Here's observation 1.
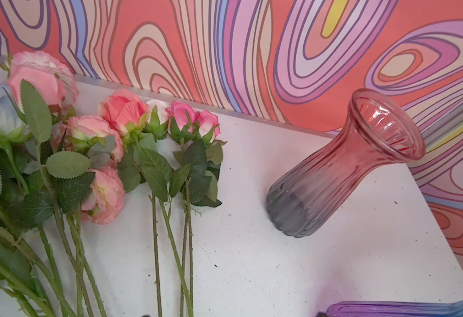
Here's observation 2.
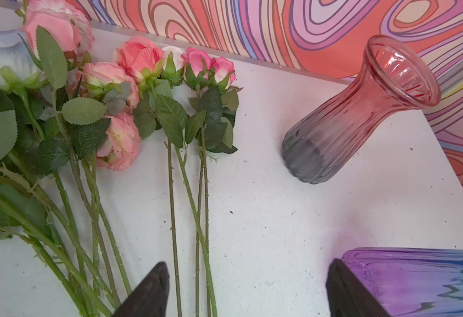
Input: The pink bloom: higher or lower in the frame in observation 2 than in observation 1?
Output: higher
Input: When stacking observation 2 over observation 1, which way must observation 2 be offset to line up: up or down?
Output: down
